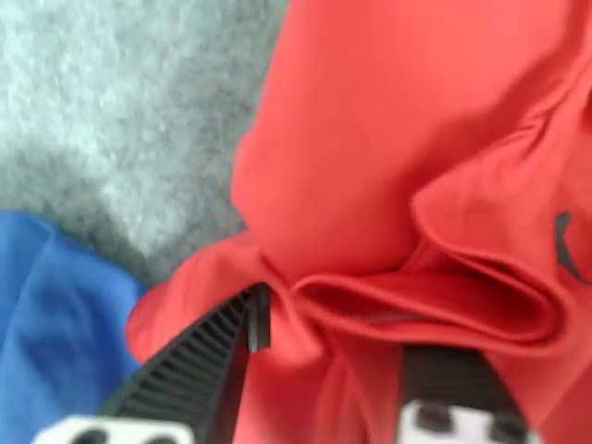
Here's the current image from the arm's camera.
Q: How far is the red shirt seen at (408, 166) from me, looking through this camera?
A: That's 11.0 cm.
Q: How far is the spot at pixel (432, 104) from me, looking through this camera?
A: That's 10.6 cm.
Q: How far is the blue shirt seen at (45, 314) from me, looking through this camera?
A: That's 14.3 cm.
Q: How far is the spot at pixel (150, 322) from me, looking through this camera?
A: That's 13.3 cm.
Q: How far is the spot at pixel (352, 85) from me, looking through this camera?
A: That's 10.6 cm.
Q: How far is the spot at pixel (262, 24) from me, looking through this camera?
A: That's 12.4 cm.
